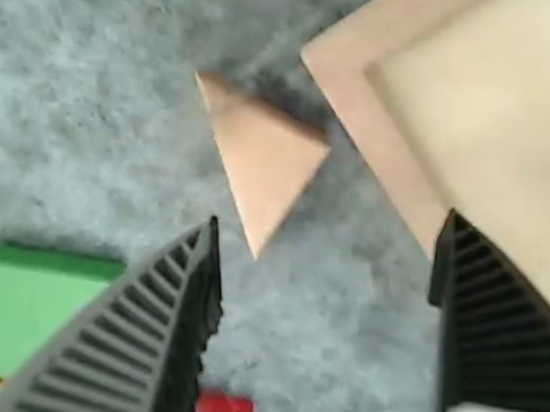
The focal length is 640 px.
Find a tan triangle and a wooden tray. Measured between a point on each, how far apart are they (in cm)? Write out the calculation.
Tan triangle: at (262, 158), depth ≈ 14.6 cm
Wooden tray: at (350, 87), depth ≈ 14.4 cm
Difference in the image plane ≈ 2.5 cm
Depth difference = 14.6 − 14.4 = 0.2 cm
Total distance = √(difference in the image plane² + depth difference²) = √(2.5² + 0.2²) = 2.5 cm
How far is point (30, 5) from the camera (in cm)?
14.2
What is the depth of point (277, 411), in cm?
18.4
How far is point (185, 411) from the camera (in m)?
0.10
